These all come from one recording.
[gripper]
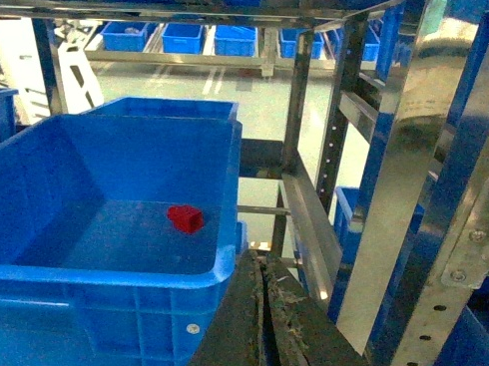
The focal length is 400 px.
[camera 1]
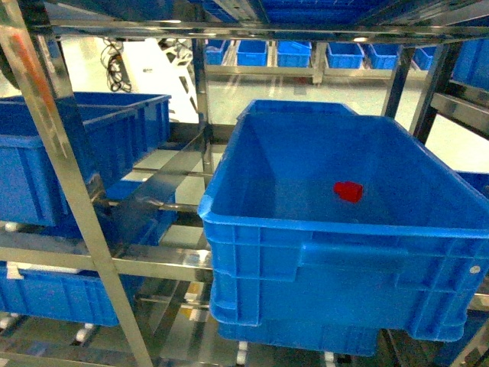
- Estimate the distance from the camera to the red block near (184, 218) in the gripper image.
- approximately 640 mm
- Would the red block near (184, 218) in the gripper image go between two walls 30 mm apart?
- no
